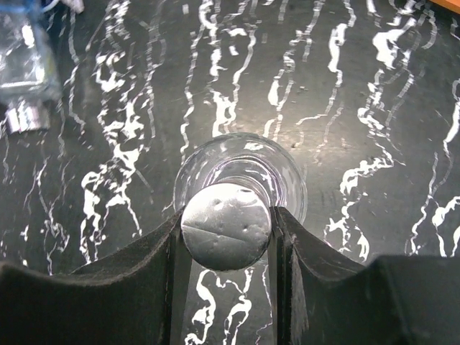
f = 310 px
(1) If a plan requires the bottle at <8, 54> to be right of the gripper in the camera view, is that requirement met? Answer in JSON.
Solution: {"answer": "no"}
(2) Using the usual image convention with the origin at the top-left corner, which has a smaller row index: the silver cap at <226, 221> or the bottle at <8, 54>? Answer in JSON.
Solution: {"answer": "the bottle"}
(3) If you convert top-origin pixel y to y-up coordinates using y' = height - y, which has the smaller y', the bottle at <8, 54> or the silver cap at <226, 221>? Answer in JSON.
Solution: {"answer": "the silver cap"}
(4) A person stands in front of the camera, facing it. Which of their hands, left or right, is nearer to the bottle at <8, 54>? Answer in JSON.
Solution: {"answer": "right"}
(5) If the silver cap at <226, 221> were picked up and set down right beside the bottle at <8, 54>, would it have moved mostly toward the camera or away from the camera? Answer in JSON.
Solution: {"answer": "away from the camera"}
